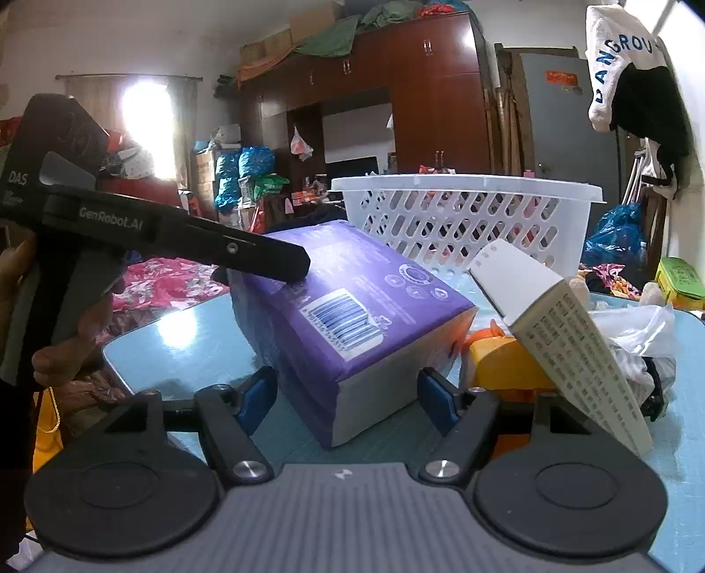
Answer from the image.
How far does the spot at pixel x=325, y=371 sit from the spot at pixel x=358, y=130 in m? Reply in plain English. roughly 3.26 metres
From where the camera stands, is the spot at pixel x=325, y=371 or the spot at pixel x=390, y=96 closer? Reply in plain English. The spot at pixel x=325, y=371.
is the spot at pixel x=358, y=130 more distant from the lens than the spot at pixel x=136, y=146 yes
